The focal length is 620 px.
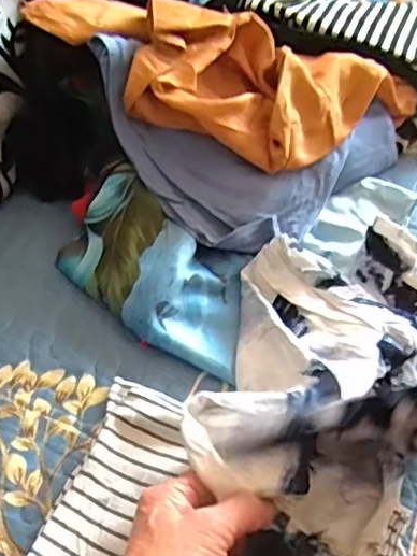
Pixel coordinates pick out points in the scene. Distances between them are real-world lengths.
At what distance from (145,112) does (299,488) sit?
35.4 cm

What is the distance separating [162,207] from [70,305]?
122mm

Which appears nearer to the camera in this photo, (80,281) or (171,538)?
(171,538)

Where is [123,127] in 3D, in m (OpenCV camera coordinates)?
(-0.078, -0.136, 0.573)

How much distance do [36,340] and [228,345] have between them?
168 mm

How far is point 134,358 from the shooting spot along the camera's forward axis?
1.740ft

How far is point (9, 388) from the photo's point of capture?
510 mm

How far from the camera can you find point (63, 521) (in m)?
0.426

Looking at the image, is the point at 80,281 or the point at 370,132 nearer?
the point at 80,281

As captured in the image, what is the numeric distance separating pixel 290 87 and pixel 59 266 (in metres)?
0.272

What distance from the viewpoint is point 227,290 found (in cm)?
55.7

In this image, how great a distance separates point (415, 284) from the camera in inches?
20.78

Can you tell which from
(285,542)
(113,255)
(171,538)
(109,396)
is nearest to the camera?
(171,538)

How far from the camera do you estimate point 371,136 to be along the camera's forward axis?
2.085 feet

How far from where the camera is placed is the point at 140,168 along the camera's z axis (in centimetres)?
57.1

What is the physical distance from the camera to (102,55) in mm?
569

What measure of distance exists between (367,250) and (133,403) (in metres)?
0.242

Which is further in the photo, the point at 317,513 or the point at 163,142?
the point at 163,142

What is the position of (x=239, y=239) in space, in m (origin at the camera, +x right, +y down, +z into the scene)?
(0.028, -0.035, 0.565)

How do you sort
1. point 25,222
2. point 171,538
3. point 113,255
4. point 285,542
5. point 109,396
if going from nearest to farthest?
point 171,538 < point 285,542 < point 109,396 < point 113,255 < point 25,222

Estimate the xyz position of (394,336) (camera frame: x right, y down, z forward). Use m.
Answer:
(0.147, 0.046, 0.487)

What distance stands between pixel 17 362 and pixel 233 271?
8.03 inches

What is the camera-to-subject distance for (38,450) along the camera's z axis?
0.476 m
